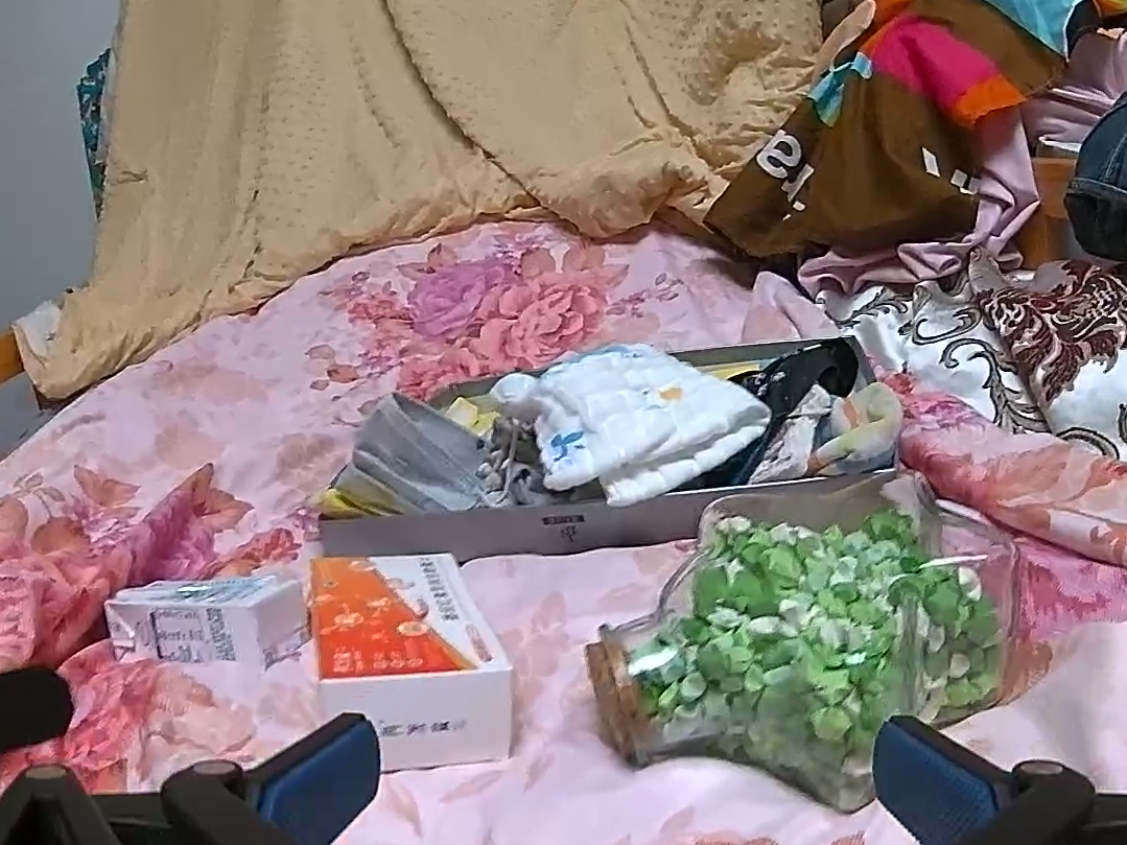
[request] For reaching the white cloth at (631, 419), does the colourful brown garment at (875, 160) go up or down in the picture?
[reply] down
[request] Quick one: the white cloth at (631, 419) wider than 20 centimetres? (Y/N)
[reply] N.
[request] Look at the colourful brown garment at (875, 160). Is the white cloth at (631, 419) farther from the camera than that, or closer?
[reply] closer
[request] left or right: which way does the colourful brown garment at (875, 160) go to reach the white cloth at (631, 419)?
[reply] left
